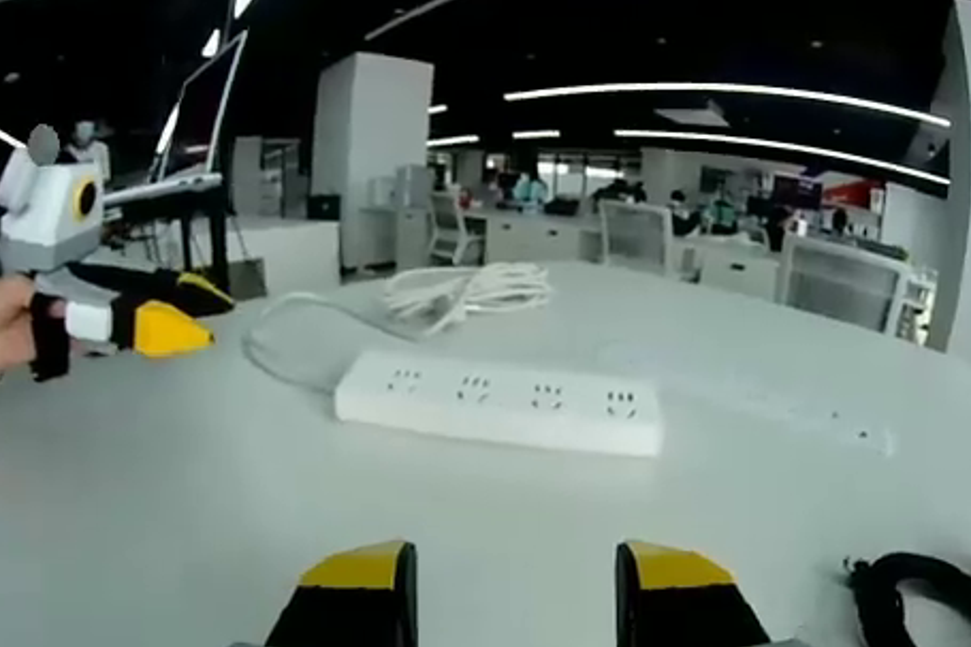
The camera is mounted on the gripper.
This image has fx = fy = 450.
In this image, the depth of the power strip is roughly 10.4 inches.
At full length, the power strip measures close to 8.0 inches.
